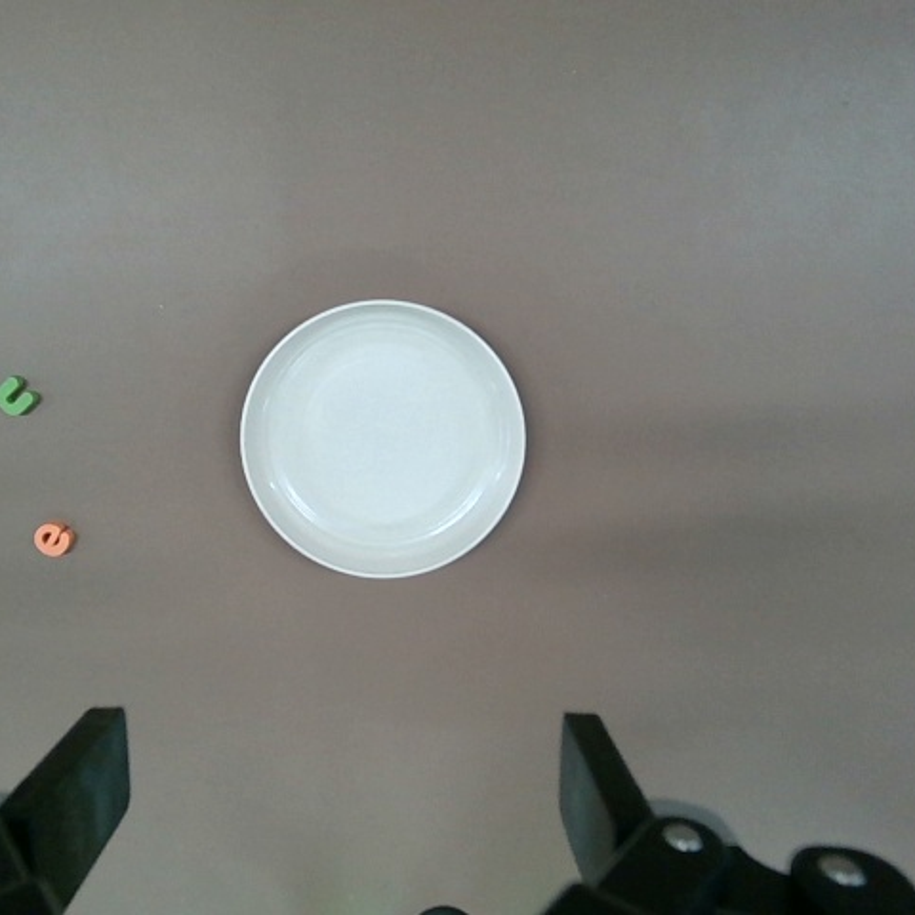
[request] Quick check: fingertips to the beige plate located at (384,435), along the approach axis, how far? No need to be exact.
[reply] 38 centimeters.
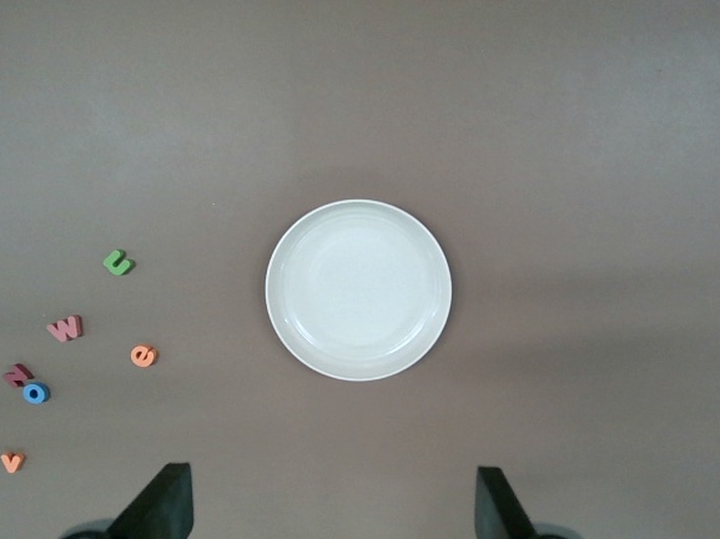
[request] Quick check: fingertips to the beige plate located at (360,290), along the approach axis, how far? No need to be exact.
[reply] 38 centimeters.
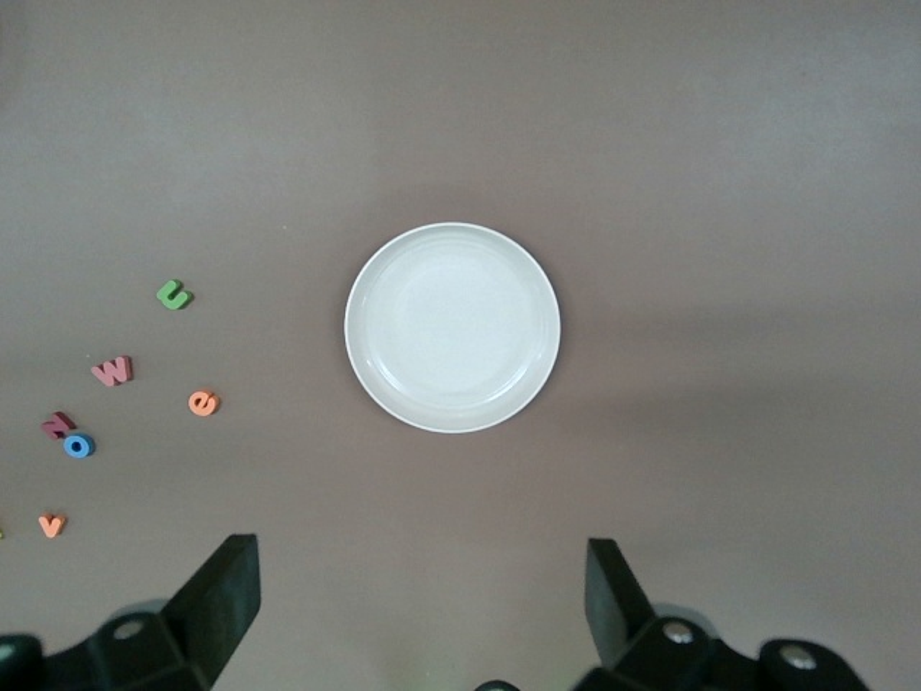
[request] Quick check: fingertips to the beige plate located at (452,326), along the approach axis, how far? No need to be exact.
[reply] 38 centimeters.
